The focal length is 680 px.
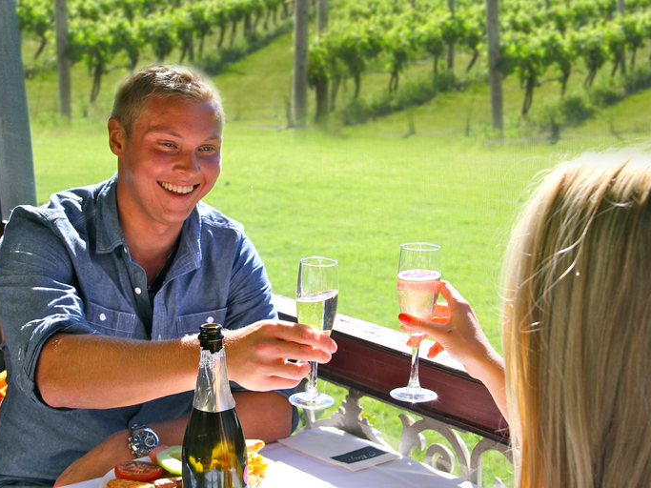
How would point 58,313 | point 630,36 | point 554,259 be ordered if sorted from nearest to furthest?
1. point 554,259
2. point 58,313
3. point 630,36

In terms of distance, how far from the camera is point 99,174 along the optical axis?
7.51m

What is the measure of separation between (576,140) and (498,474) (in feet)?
4.06

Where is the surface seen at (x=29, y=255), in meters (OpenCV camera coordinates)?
(-0.64, 0.03, 1.48)

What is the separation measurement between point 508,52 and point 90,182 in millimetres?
4965

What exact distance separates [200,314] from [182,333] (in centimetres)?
6

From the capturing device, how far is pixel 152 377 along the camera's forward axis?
126cm

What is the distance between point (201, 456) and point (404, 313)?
1.41 feet

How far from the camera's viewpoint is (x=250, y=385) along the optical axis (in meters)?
1.21

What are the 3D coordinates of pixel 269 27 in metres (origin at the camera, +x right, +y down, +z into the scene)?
(-0.63, -2.42, 7.60)

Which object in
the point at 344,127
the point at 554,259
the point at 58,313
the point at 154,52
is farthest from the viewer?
the point at 154,52

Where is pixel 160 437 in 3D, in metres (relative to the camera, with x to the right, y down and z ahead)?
(-0.35, 0.41, 1.43)

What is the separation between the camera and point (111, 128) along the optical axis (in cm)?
169

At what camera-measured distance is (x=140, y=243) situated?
1.68m

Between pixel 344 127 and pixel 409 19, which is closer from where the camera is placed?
pixel 344 127

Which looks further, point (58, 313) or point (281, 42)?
point (281, 42)

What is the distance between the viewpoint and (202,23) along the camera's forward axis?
879cm

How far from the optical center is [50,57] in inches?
371

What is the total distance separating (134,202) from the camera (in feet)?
5.41

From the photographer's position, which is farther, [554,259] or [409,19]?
[409,19]

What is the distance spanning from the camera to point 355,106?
14.7 feet

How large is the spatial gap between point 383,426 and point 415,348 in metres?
0.63

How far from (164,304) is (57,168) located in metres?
6.85
